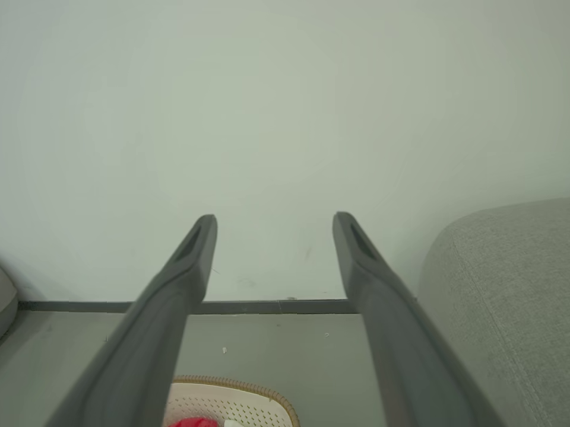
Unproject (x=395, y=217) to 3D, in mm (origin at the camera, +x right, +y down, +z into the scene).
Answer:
(204, 8, 570)

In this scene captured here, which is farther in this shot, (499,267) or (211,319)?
(211,319)

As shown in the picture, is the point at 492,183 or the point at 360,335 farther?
the point at 360,335

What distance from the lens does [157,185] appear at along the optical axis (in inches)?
24.27

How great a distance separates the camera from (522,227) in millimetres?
357

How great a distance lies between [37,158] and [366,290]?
2.699 feet

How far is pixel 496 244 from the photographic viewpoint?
35.1 cm

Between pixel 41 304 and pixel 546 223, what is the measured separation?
1342mm

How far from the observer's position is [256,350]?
688mm

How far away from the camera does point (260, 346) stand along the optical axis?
69.7 centimetres

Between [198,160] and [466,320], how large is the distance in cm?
48.5

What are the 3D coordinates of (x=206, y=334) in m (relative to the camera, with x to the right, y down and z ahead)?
(-0.202, 0.315, 0.756)

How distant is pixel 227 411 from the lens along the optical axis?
0.502 m

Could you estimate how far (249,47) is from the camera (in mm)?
449

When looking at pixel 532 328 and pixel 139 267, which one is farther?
pixel 139 267

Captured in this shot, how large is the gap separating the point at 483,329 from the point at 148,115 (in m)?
0.586

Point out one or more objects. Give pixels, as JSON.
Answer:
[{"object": "clothing", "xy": [193, 422]}]

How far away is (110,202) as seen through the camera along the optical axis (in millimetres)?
665
